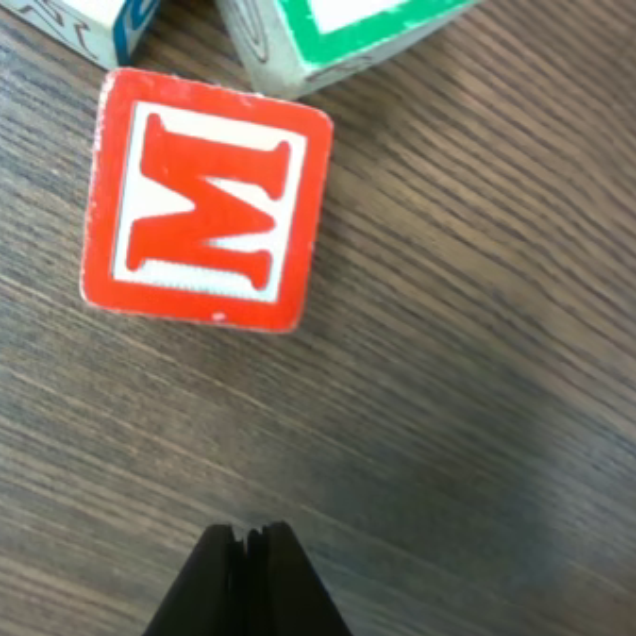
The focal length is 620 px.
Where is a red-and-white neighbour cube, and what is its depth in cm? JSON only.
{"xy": [210, 159], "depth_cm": 7.9}
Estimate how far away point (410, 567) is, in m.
0.13
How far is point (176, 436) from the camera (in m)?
0.12
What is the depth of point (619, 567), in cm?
14.1
